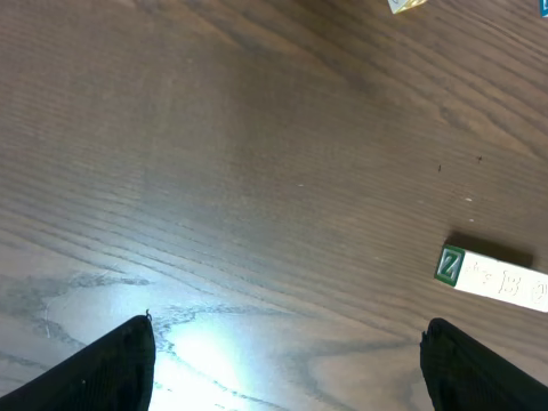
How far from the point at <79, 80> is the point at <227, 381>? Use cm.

24.2 cm

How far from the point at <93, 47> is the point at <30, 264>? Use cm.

15.4 cm

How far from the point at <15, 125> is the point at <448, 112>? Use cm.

31.7 cm

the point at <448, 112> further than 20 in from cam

nope

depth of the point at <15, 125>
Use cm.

25.2 cm

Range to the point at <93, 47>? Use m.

0.255 m

